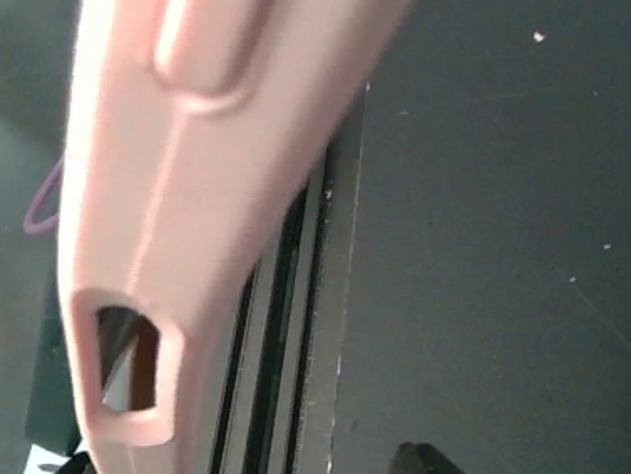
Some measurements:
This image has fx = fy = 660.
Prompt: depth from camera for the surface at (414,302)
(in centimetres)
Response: 36.9 centimetres

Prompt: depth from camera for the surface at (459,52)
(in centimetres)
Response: 45.3 centimetres

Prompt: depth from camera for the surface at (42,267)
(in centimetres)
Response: 42.1 centimetres

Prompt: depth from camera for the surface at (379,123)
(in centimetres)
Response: 43.5 centimetres

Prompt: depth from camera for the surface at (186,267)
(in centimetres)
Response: 5.2 centimetres

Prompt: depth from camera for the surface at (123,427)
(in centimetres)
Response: 7.1 centimetres

